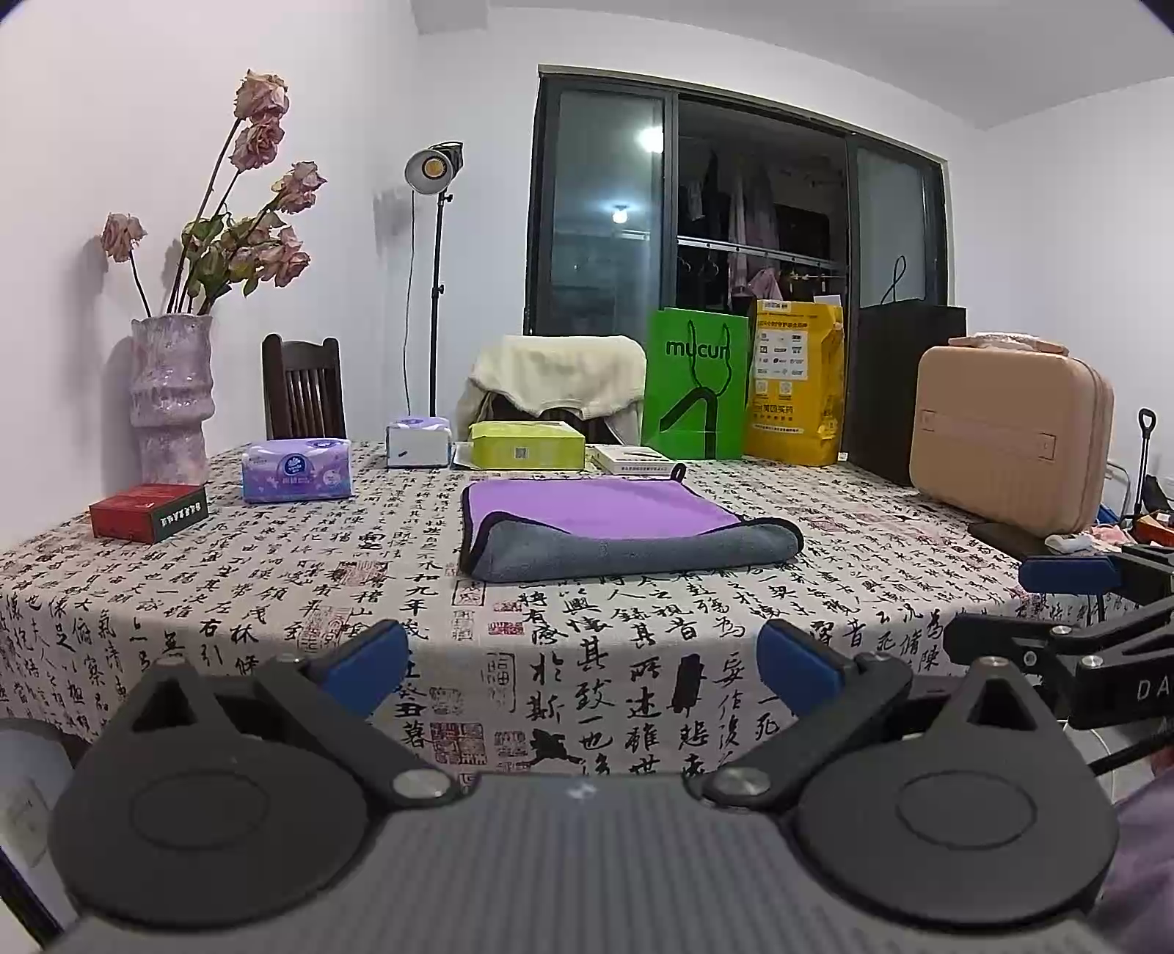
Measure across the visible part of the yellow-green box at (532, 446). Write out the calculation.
Actual span ≈ 16.9 cm
Endpoints: (470, 446), (584, 446)
Span in the image = 584 - 470 = 114 px
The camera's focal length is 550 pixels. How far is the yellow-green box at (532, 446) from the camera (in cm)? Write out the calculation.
Distance = focal length × actual span / span in the image = 550 × 16.9 / 114 = 81.5 cm
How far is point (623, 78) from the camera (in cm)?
203.6
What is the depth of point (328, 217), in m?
1.319
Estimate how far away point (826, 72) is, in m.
2.069
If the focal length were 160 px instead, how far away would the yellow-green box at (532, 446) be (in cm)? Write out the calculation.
Distance = focal length × actual span / span in the image = 160 × 16.9 / 114 = 23.7 cm
